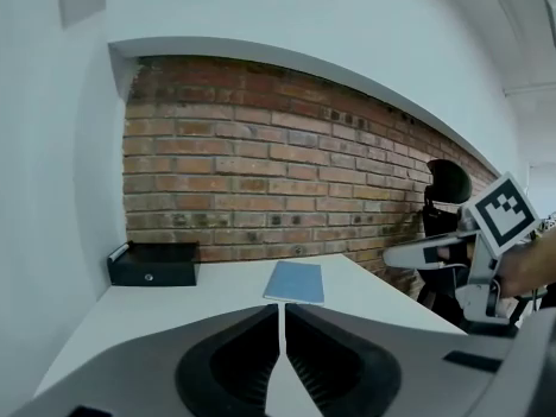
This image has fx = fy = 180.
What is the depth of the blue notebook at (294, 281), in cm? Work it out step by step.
Actual size ≈ 15.3 cm
Endpoints: (270, 279), (322, 285)
Apparent size = sqrt((322 - 270)^2 + (285 - 279)^2) = 52 px
Depth = focal length * actual size / apparent size = 180 * 15.3 / 52 = 53.0 cm
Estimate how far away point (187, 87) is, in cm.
46.3
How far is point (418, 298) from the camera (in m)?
0.864
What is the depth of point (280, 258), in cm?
66.6
